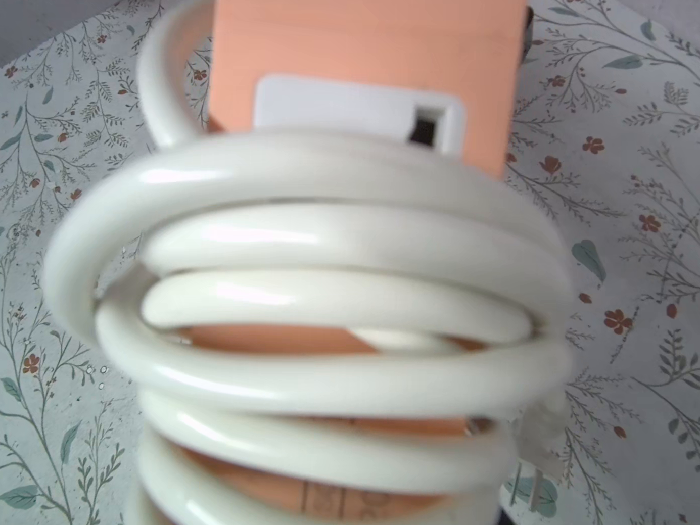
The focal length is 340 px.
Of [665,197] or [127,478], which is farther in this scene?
[665,197]

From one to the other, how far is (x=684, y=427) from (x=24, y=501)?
460mm

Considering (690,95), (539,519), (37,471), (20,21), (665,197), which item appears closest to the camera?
(539,519)

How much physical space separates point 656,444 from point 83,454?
39.7 centimetres

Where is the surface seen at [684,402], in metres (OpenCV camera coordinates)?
(0.215, 0.085, 0.234)

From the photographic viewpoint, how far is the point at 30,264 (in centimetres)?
30.4

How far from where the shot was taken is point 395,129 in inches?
2.34

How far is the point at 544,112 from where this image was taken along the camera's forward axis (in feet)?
1.058

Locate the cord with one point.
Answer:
(306,286)

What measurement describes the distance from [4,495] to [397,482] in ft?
1.157

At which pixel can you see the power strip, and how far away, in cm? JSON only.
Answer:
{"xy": [364, 36], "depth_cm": 6.1}

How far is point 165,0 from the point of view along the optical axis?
431mm

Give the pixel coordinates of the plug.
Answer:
(533, 445)

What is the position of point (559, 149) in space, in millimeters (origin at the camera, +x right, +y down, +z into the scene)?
(179, -90, 308)

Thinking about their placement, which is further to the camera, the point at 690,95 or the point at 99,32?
the point at 99,32

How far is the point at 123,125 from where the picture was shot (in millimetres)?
359

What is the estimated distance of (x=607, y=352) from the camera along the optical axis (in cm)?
24.8

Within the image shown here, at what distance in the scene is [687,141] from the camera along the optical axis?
0.302m

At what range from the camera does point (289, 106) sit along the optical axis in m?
0.059

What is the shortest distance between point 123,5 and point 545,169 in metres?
0.545
